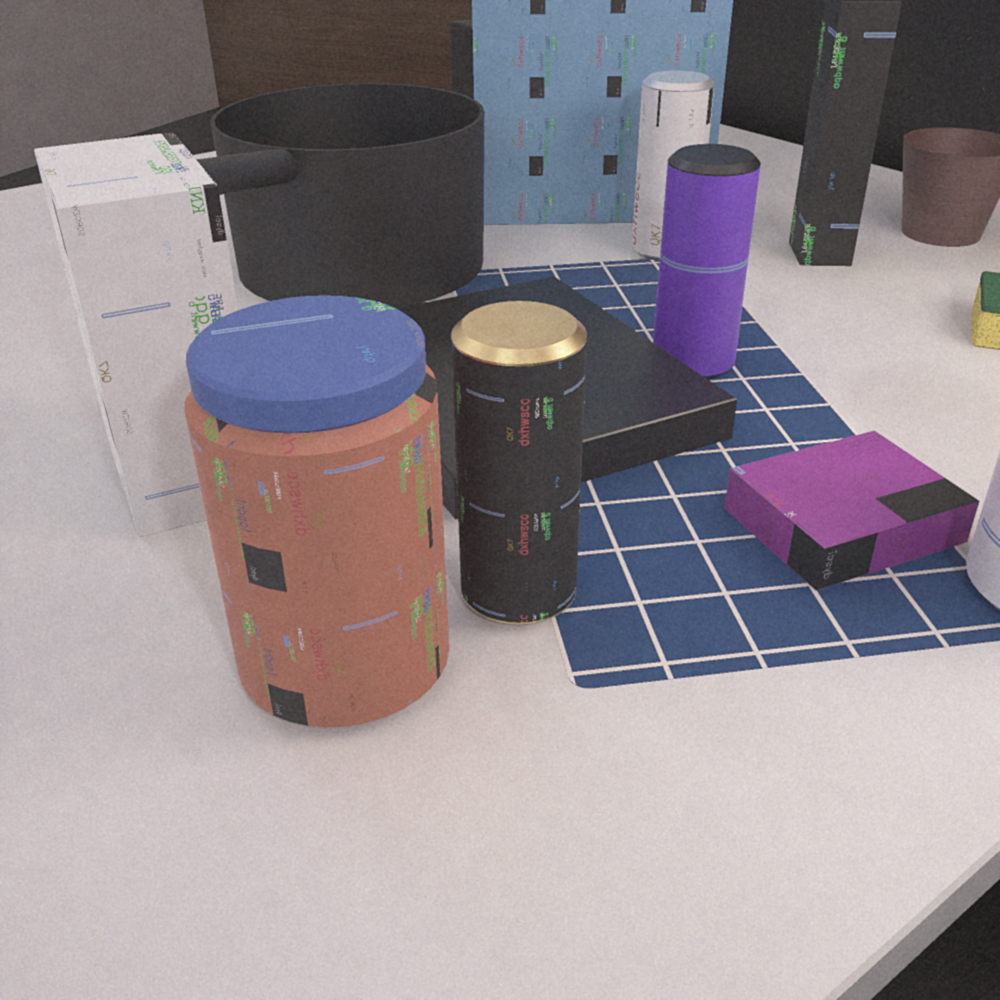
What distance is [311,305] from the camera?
1.250ft

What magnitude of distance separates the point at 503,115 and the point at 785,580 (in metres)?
0.524

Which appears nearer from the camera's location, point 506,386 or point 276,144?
point 506,386

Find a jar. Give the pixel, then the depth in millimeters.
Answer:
(323, 504), 342 millimeters

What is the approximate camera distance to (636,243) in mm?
825

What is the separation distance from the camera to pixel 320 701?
0.391m

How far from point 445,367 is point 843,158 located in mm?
369

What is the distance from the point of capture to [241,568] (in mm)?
366

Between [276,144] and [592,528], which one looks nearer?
[592,528]

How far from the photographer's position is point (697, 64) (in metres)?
0.827

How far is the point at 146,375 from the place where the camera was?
47.4 centimetres

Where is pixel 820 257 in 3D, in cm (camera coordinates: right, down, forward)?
(25.1, -19.0, 80.6)

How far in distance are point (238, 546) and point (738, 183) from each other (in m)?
0.369

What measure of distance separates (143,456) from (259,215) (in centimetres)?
28.9

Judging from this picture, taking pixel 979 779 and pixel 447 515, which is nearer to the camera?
pixel 979 779

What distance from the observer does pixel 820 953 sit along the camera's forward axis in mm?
325

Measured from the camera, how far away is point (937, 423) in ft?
1.978

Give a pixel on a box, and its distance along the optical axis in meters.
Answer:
[842, 128], 0.752 meters

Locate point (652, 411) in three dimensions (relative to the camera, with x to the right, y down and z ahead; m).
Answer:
(0.083, -0.048, 0.562)
